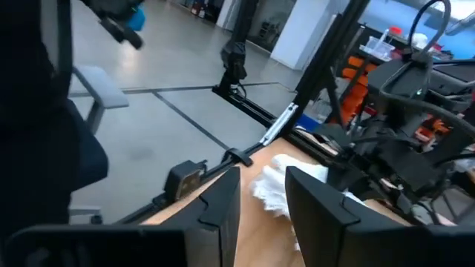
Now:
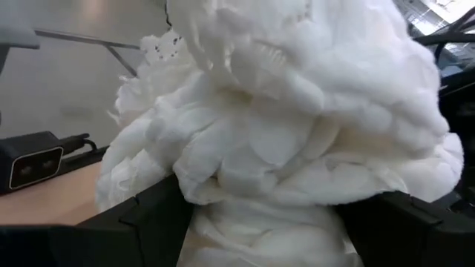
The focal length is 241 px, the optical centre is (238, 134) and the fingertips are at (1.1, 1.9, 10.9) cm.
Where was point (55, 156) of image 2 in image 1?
[196, 176]
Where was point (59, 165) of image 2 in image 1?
[198, 181]
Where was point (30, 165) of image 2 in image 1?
[186, 182]
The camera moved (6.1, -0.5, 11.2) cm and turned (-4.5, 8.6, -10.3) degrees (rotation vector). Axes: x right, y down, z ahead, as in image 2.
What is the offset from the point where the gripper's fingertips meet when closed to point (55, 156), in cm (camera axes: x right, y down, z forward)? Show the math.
Match in image 1: (196, 176)
Lens distortion: small
With the camera's turn undone = (196, 176) rotated by (4.5, -8.6, 10.3) degrees = (153, 146)
Shift in x = 153 - 55 = 98 px
Pixels from centre = 153 - 238 = -85 px
Depth = (focal length · move right - pixels from centre · move ahead) / shift = (241 · 6.1 - (-85) · 11.2) / 98 = (1470.1 - (-952)) / 98 = 2422.1 / 98 = 24.7 cm
Right of the camera ≈ -19.1 cm
Down from the camera ≈ 2.3 cm
From the fingertips = (right, down, depth) - fingertips = (-19.1, 2.3, 24.7) - (1.1, 1.9, 10.9) = (-20.2, 0.4, 13.8) cm
Would closing now pinch that exact spot? no
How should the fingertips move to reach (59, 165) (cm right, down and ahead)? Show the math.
Match in image 1: (198, 181)
Lens distortion: small
With the camera's turn undone = (198, 181) rotated by (4.5, -8.6, 10.3) degrees = (154, 152)
Shift in x = 154 - 59 = 95 px
Pixels from centre = 154 - 238 = -84 px
Depth = (focal length · move right - pixels from centre · move ahead) / shift = (241 · 6.1 - (-84) · 11.2) / 95 = (1470.1 - (-940.8)) / 95 = 2410.9 / 95 = 25.4 cm
Right of the camera ≈ -19.2 cm
Down from the camera ≈ 3.3 cm
From the fingertips = (right, down, depth) - fingertips = (-19.2, 3.3, 25.4) - (1.1, 1.9, 10.9) = (-20.3, 1.4, 14.5) cm
Would closing now pinch that exact spot? no
